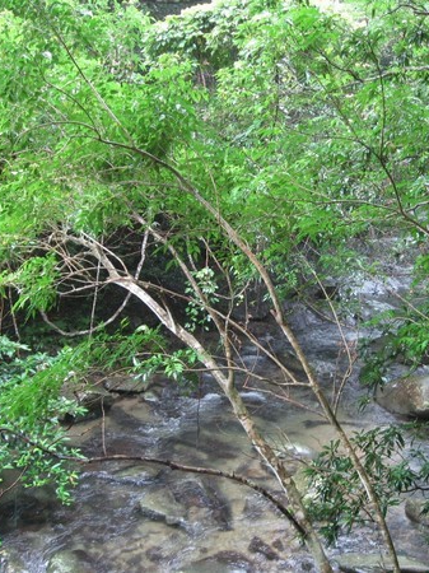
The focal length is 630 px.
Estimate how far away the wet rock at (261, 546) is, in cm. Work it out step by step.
Edge pixels: (248, 544), (279, 558)
Physical size: about 29.0 cm
Size in the image = sqrt((279 - 248)^2 + (558 - 544)^2) = 34 px
Depth = focal length * physical size / size in the image = 630 * 29.0 / 34 = 537.4 cm
